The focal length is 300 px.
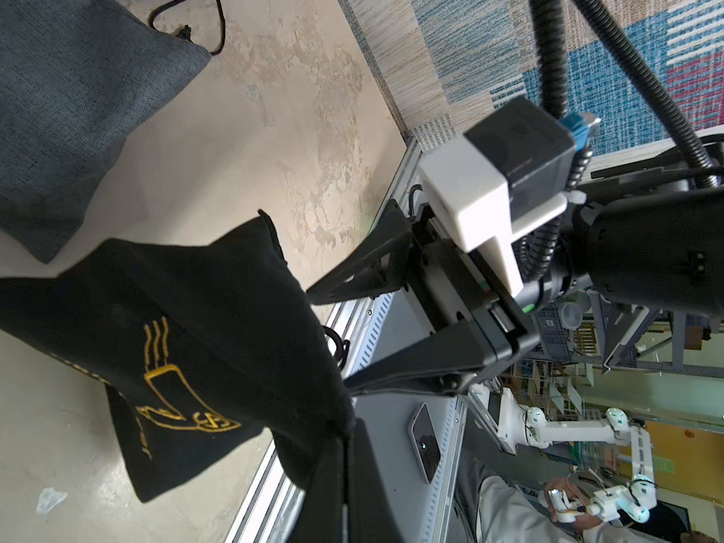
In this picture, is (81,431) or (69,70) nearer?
(69,70)

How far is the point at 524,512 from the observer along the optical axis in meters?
0.894

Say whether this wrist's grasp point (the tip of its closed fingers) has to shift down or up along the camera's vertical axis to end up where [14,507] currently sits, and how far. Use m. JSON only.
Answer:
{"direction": "down", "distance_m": 0.112}

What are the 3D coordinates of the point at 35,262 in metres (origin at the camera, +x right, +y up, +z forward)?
(-0.256, 0.007, 0.226)

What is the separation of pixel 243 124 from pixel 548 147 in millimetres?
366

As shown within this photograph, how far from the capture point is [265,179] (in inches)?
15.49

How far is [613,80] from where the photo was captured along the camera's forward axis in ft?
1.804

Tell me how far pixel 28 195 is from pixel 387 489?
23.52 inches

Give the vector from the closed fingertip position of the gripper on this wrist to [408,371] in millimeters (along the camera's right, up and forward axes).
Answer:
(28, 0, 65)

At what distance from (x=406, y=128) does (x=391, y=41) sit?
0.173 m

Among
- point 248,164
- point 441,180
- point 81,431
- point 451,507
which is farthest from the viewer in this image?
point 451,507

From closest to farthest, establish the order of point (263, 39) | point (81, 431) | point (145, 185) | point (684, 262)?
point (684, 262), point (81, 431), point (145, 185), point (263, 39)

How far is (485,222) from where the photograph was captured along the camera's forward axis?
121 millimetres

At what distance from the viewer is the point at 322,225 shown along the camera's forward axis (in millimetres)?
469

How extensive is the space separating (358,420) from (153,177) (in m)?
0.316

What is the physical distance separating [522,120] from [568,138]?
0.017 metres

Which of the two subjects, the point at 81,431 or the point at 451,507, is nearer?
the point at 81,431

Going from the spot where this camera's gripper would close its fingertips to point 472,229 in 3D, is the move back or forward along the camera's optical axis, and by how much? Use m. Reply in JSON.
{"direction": "forward", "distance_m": 0.025}

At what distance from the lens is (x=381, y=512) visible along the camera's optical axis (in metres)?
0.064

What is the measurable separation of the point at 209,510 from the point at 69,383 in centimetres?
18.5

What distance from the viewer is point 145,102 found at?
0.688 ft

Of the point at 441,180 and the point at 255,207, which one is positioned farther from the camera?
the point at 255,207

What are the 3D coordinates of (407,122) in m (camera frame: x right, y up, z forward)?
(0.108, 0.337, 0.728)

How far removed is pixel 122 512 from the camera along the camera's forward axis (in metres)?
0.260

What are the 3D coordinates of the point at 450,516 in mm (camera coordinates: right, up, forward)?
(213, -556, 764)

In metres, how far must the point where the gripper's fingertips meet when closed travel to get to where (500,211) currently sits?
0.094

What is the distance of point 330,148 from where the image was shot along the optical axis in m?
0.497
